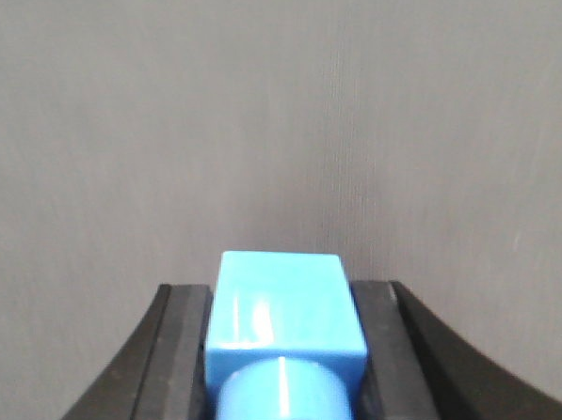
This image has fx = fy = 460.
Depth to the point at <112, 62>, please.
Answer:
I'd estimate 16.2 inches.
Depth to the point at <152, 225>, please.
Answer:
I'd estimate 13.1 inches.
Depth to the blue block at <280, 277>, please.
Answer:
I'd estimate 4.0 inches.
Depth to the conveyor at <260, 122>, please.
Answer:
I'd estimate 14.7 inches.
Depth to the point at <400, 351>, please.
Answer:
I'd estimate 3.5 inches.
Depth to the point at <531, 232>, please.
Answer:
I'd estimate 12.5 inches.
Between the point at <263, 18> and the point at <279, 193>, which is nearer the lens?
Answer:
The point at <279, 193> is closest.
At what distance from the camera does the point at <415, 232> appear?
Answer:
It's roughly 12.6 inches from the lens.
